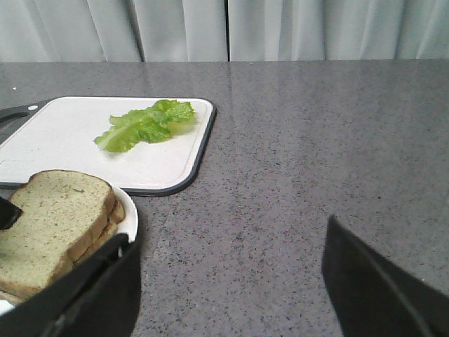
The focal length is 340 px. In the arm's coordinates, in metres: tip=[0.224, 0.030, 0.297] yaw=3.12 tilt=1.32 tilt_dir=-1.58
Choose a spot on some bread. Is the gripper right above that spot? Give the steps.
Bread: at (67, 206)
Going straight down, the gripper lands: below the picture
Error right in the picture ≈ -0.175 m
Error up in the picture ≈ 0.187 m
Picture right, in the arm's axes = (cos(yaw), sin(yaw)) = (cos(3.12), sin(3.12)) = (-1.000, 0.022)
Picture up, in the arm's axes = (-sin(yaw), cos(yaw)) = (-0.022, -1.000)
Move = error right × picture right + error up × picture up = -0.175 × (-1.000, 0.022) + 0.187 × (-0.022, -1.000) = (0.171, -0.191) m
Target = tip + move = (0.224, 0.030) + (0.171, -0.191) = (0.395, -0.161) m
Distance to move = √(0.171² + (-0.191)²) = 0.256 m
Lined up (within 0.02 m)? 0.256 ≥ 0.02, so no
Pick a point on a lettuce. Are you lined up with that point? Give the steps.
Lettuce: at (147, 124)
Going straight down, the gripper lands: below the picture
Error right in the picture ≈ -0.129 m
Error up in the picture ≈ 0.375 m
Picture right, in the arm's axes = (cos(yaw), sin(yaw)) = (cos(3.12), sin(3.12)) = (-1.000, 0.022)
Picture up, in the arm's axes = (-sin(yaw), cos(yaw)) = (-0.022, -1.000)
Move = error right × picture right + error up × picture up = -0.129 × (-1.000, 0.022) + 0.375 × (-0.022, -1.000) = (0.121, -0.378) m
Target = tip + move = (0.224, 0.030) + (0.121, -0.378) = (0.345, -0.348) m
Distance to move = √(0.121² + (-0.378)²) = 0.397 m
Lined up (within 0.02 m)? 0.397 ≥ 0.02, so no
